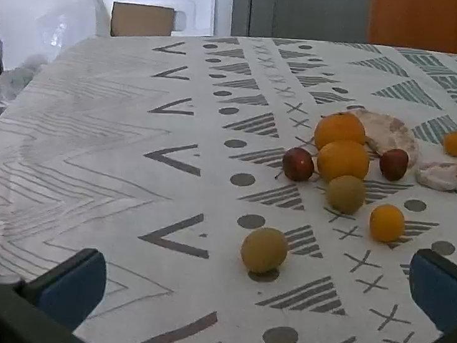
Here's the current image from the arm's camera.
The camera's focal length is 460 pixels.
1. I'm about to grab the yellow-green round fruit near (263, 251). How wide is it?
Width-wise, the yellow-green round fruit near (263, 251) comes in at 28 mm.
2. Ranking the brownish fruit near (394, 161) and the small orange fruit near (387, 220) by distance from the camera, which comes out farther?
Between the brownish fruit near (394, 161) and the small orange fruit near (387, 220), the greater distance from the camera belongs to the brownish fruit.
3. Report the depth value at the yellow-green round fruit near (263, 251).
Measured from the camera, the yellow-green round fruit near (263, 251) is 263 mm away.
